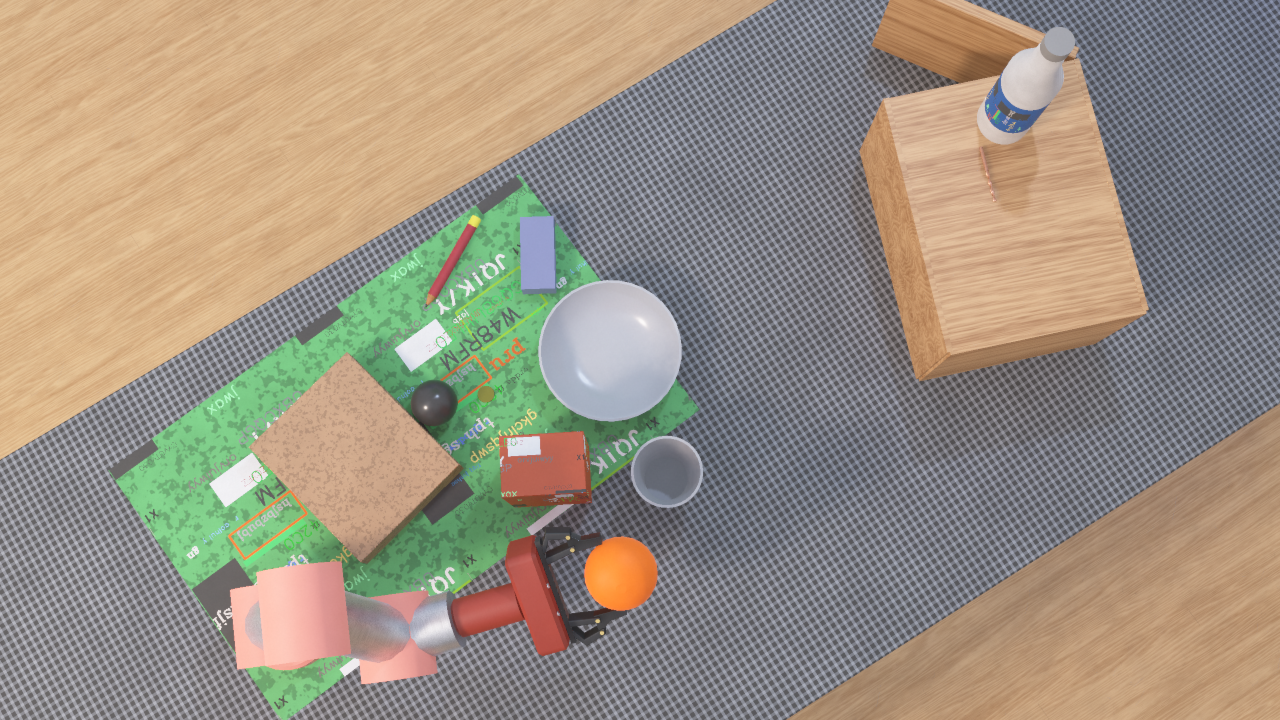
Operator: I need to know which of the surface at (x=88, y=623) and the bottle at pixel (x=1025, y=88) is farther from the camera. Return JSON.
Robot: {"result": "surface at (x=88, y=623)"}
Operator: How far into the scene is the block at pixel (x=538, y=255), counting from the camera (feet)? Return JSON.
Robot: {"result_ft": 5.9}
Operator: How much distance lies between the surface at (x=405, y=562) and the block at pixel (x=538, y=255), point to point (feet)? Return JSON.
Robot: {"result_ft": 1.3}
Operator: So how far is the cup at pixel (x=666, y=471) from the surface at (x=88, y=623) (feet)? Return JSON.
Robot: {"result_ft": 2.4}
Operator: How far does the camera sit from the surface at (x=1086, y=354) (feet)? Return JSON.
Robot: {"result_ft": 5.9}
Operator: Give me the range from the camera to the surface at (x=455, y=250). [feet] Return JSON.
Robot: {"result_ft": 6.0}
